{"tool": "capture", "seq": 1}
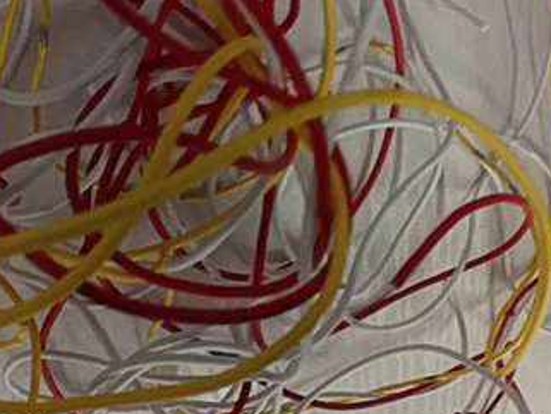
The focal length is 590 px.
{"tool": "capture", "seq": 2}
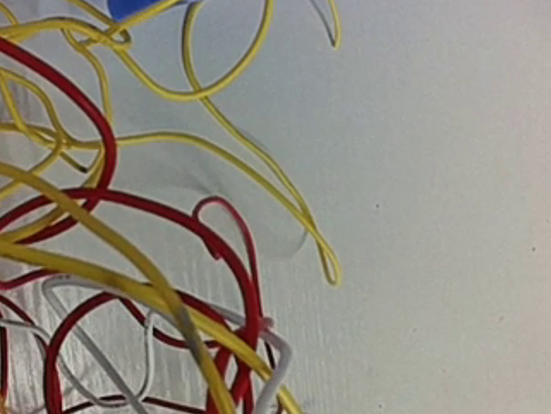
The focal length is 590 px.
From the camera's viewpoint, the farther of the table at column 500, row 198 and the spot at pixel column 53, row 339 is the table at column 500, row 198.
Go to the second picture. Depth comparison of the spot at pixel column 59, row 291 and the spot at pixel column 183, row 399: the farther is the spot at pixel column 183, row 399.
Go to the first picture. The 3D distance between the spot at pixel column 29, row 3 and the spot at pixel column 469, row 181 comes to 0.120 m.
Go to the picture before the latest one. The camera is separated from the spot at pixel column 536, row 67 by 0.156 m.
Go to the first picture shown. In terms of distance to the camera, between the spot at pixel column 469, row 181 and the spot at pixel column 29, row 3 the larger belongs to the spot at pixel column 469, row 181.
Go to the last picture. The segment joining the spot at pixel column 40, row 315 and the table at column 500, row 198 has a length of 0.250 m.
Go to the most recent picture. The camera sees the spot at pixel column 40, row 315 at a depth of 0.163 m.
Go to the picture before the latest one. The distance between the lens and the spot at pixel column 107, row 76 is 0.119 m.
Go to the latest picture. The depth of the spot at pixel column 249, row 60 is 0.199 m.
